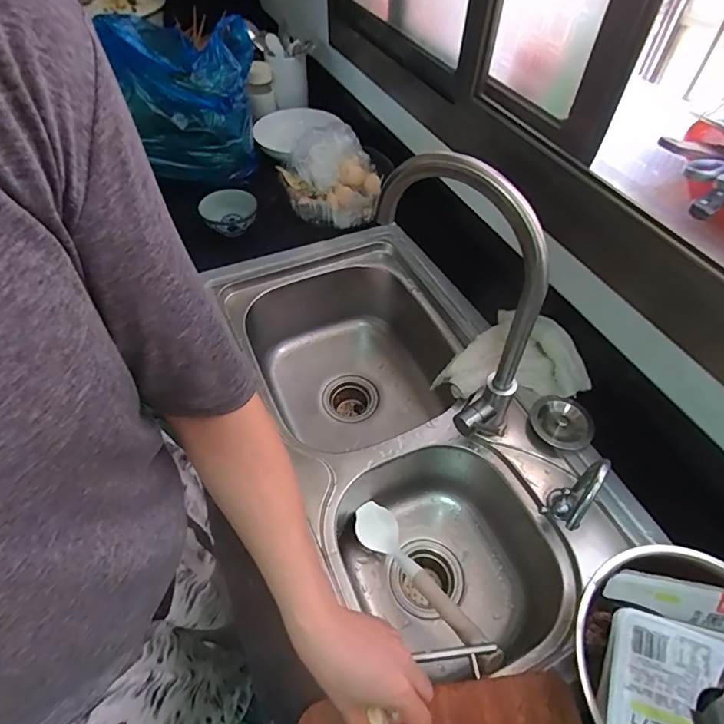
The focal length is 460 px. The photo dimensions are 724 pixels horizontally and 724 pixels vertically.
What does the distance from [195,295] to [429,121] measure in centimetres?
72.4

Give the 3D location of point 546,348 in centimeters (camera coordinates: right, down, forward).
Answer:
(29.7, -2.1, 74.0)

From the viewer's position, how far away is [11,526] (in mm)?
226

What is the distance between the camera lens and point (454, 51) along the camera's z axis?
719 mm

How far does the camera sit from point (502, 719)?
0.438 m

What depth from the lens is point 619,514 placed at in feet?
1.970

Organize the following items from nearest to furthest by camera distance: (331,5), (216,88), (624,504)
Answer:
(624,504)
(216,88)
(331,5)

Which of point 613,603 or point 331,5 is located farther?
point 331,5

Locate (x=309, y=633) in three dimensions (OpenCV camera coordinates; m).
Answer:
(-0.043, 0.220, 0.375)

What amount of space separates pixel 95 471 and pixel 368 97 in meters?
1.015

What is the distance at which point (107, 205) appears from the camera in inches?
9.08

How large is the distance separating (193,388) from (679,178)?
0.768 meters

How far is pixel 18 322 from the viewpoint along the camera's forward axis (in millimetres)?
196

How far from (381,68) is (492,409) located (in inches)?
29.63

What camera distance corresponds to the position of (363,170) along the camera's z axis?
0.887 meters

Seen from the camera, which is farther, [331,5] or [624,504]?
[331,5]

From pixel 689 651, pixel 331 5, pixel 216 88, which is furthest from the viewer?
pixel 331 5

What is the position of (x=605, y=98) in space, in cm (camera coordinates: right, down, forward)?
(29.4, -31.7, 55.3)

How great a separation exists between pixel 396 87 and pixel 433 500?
80.0 centimetres

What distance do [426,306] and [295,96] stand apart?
72.3 centimetres

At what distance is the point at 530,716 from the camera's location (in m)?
0.439

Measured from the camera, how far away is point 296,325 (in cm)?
99.5
